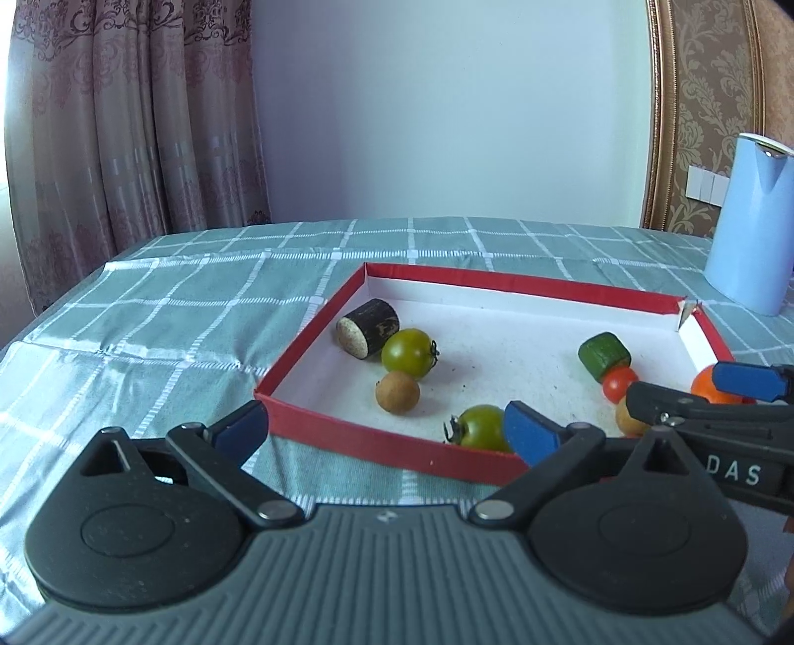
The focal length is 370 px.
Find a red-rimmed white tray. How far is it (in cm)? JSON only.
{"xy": [508, 334], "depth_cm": 28.8}
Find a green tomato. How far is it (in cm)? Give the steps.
Location: (409, 352)
Edges: (384, 345), (436, 359)
Apparent size = √((436 − 384)² + (359 − 345)²) = 54 px
Physical size ≈ 3.5 cm
Distance = focal length × physical size / apparent size = 370 × 3.5 / 54 = 24.0 cm
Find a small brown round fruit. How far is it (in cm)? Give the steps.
Location: (395, 390)
Edges: (382, 378), (412, 408)
Apparent size = √((412 − 382)² + (408 − 378)²) = 42 px
Physical size ≈ 2.5 cm
Distance = focal length × physical size / apparent size = 370 × 2.5 / 42 = 22.0 cm
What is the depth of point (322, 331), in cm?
26.8
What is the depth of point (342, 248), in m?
0.452
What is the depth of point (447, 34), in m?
0.822
